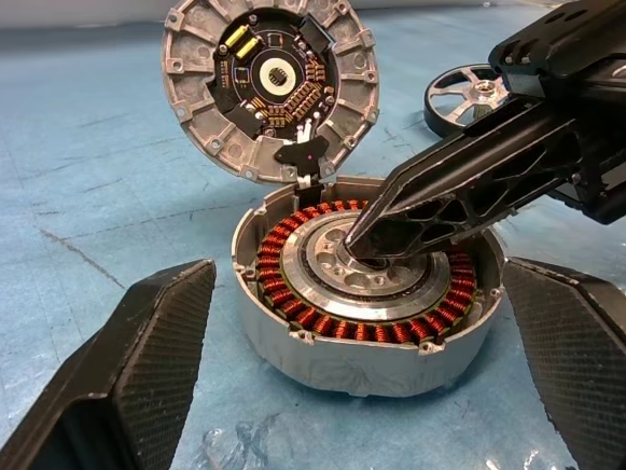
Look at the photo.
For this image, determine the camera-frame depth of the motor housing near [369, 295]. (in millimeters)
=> 137
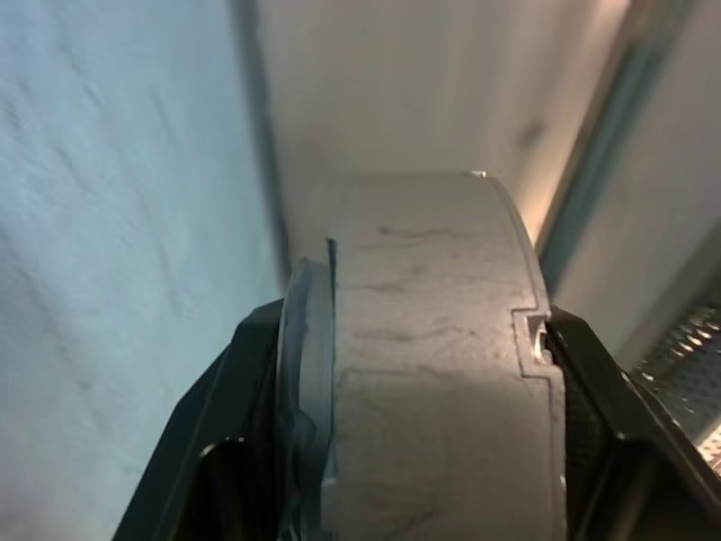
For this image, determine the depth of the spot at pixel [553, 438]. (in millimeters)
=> 61
